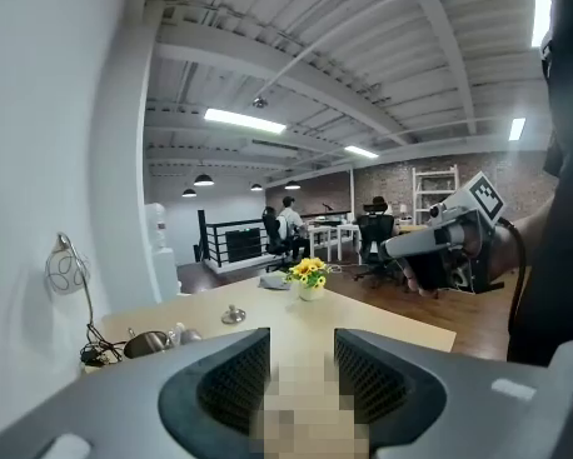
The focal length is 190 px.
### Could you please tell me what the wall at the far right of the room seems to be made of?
It seems to be made of brick.

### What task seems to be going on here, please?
Someone seems to be using hand-held grippers at a table, perhaps to handle the items on it, though the exact task isn't clear.

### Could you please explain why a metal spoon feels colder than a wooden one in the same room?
Metal conducts heat away from your hand faster than wood does, so it feels colder even at the same temperature.

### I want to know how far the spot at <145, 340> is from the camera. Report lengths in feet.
1.0

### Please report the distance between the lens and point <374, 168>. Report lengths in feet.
15.5

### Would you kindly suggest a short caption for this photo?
Gripper's view of an office table

